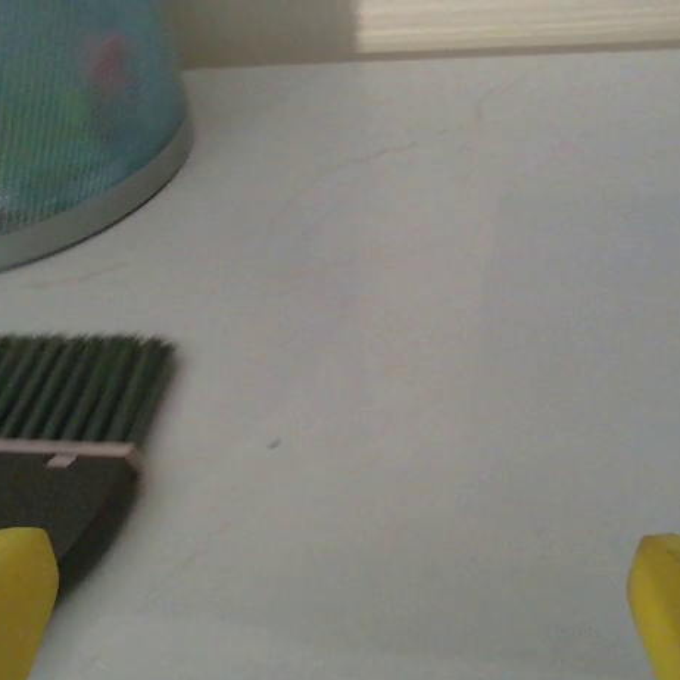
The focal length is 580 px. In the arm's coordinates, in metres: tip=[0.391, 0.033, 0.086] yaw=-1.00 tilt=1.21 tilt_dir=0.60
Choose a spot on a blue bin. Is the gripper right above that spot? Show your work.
Blue bin: at (6, 124)
Going straight down, the gripper lands at: (364, 675)
Gap right in the picture ≈ -0.136 m
Gap up in the picture ≈ 0.185 m
Picture right, in the arm's axes = (cos(yaw), sin(yaw)) = (cos(-1.00), sin(-1.00)) = (0.540, -0.841)
Picture up, in the arm's axes = (-sin(yaw), cos(yaw)) = (0.841, 0.540)
Move = gap right × picture right + gap up × picture up = -0.136 × (0.540, -0.841) + 0.185 × (0.841, 0.540) = (0.082, 0.214) m
Goal = tip + move = (0.391, 0.033) + (0.082, 0.214) = (0.473, 0.247) m
Length of the move = √(0.082² + 0.214²) = 0.229 m
Lined up (within 0.02 m)? 0.229 ≥ 0.02, so no
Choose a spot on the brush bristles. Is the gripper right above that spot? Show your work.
Brush bristles: at (15, 386)
Going straight down, the gripper lands at: (364, 675)
Gap right in the picture ≈ -0.125 m
Gap up in the picture ≈ 0.094 m
Picture right, in the arm's axes = (cos(yaw), sin(yaw)) = (cos(-1.00), sin(-1.00)) = (0.540, -0.841)
Picture up, in the arm's axes = (-sin(yaw), cos(yaw)) = (0.841, 0.540)
Move = gap right × picture right + gap up × picture up = -0.125 × (0.540, -0.841) + 0.094 × (0.841, 0.540) = (0.012, 0.156) m
Goal = tip + move = (0.391, 0.033) + (0.012, 0.156) = (0.403, 0.189) m
Length of the move = √(0.012² + 0.156²) = 0.156 m
Lined up (within 0.02 m)? 0.156 ≥ 0.02, so no
